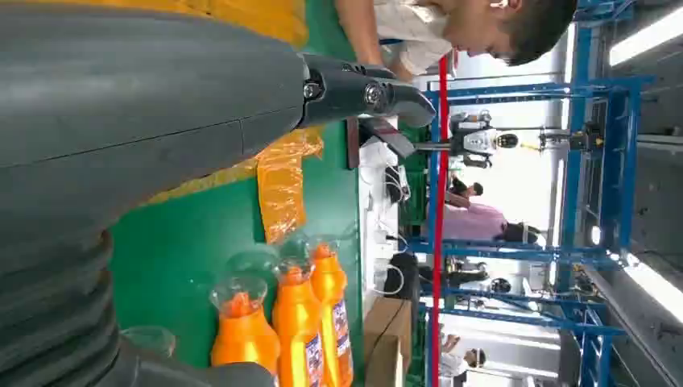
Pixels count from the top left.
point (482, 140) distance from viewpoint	3.08 m
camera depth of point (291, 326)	0.48 m
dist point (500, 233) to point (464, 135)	1.19 m
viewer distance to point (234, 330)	0.37 m
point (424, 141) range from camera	2.11 m
